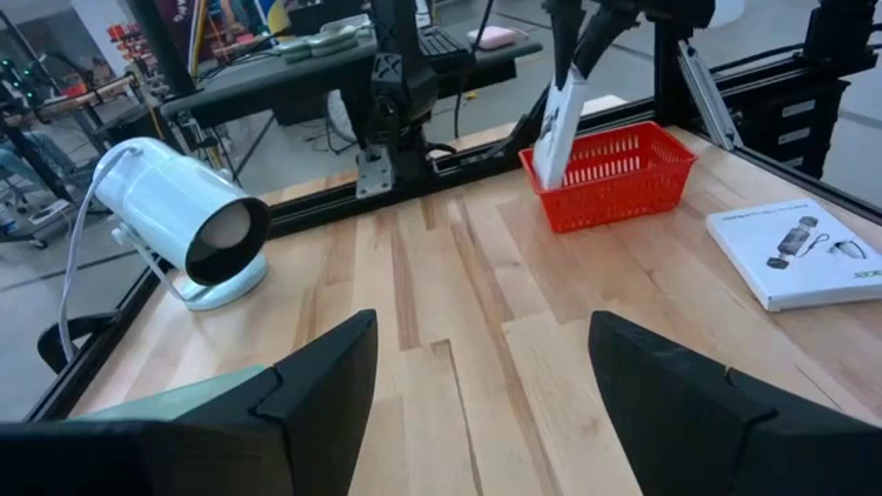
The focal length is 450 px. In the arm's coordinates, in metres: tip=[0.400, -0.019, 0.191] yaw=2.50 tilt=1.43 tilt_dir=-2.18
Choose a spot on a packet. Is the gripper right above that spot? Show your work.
Packet: at (560, 124)
Where the gripper would land: below the image
Offset right in the image ≈ 0.091 m
Offset up in the image ≈ 0.353 m
Image right, in the arm's axes = (cos(yaw), sin(yaw)) = (cos(2.50), sin(2.50)) = (-0.801, 0.598)
Image up, in the arm's axes = (-sin(yaw), cos(yaw)) = (-0.598, -0.801)
Move = offset right × image right + offset up × image up = 0.091 × (-0.801, 0.598) + 0.353 × (-0.598, -0.801) = (-0.284, -0.228) m
Goal = tip + move = (0.400, -0.019) + (-0.284, -0.228) = (0.116, -0.247) m
Length of the move = √((-0.284)² + (-0.228)²) = 0.364 m
Lined up (within 0.02 m)? 0.364 ≥ 0.02, so no
